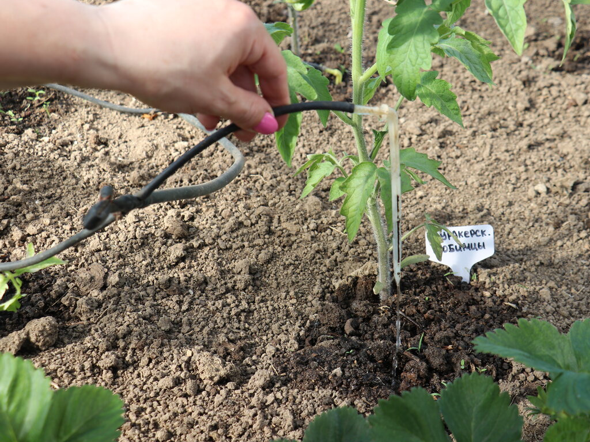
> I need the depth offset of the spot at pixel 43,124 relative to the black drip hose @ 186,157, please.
That's about 0.309 meters.
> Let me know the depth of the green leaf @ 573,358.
Maybe 0.418 meters.
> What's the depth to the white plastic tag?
Close to 0.652 meters.
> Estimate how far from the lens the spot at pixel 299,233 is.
It's roughly 0.678 meters from the lens.
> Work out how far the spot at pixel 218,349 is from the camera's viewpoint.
Somewhere near 0.562 meters.
